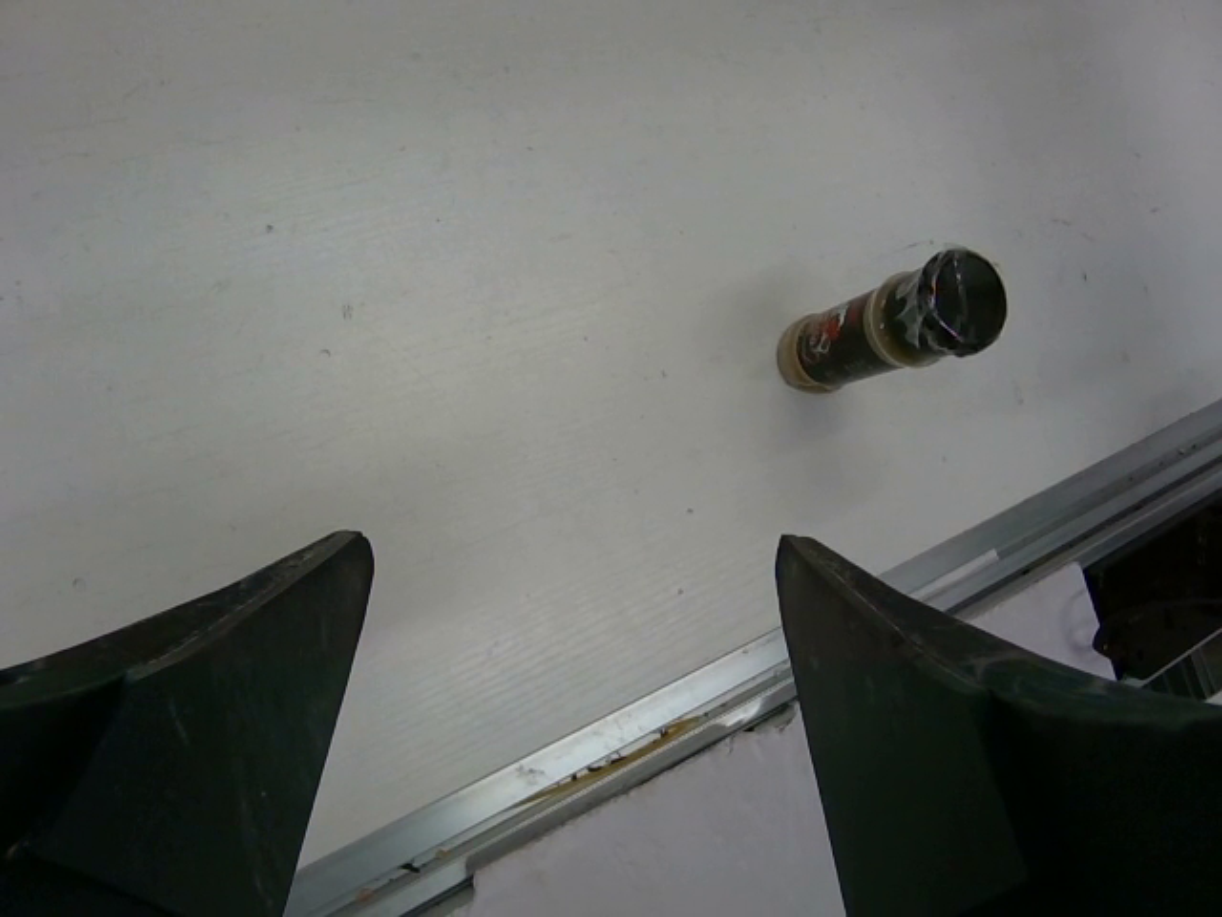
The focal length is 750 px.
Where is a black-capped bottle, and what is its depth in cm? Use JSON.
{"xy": [888, 329], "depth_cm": 30.0}
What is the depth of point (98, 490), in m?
0.28
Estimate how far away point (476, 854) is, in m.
0.31
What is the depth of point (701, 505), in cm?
35.4
